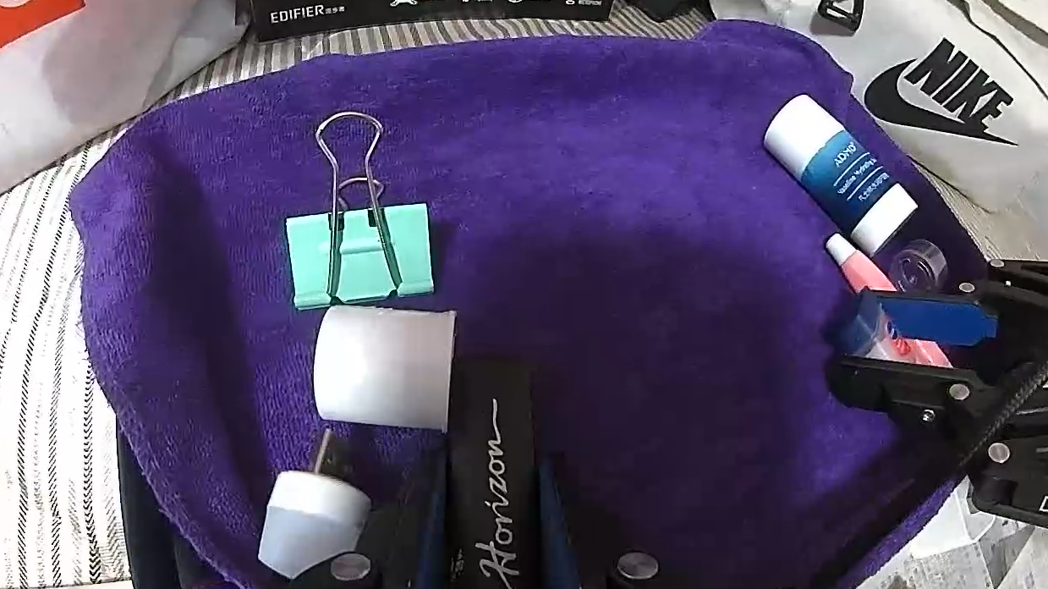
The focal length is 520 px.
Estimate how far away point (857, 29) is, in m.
0.200
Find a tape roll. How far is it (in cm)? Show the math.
Location: (382, 364)
Edge pixels: (315, 360), (450, 371)
Size in the image = sqrt((450 - 315)^2 + (371 - 360)^2) = 135 px
True size ≈ 3.1 cm
Distance from the camera = focal length * true size / size in the image = 520 * 3.1 / 135 = 11.9 cm
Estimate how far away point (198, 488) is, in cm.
10.0
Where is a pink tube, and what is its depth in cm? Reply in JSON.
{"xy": [862, 272], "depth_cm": 17.2}
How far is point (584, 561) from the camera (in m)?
0.079
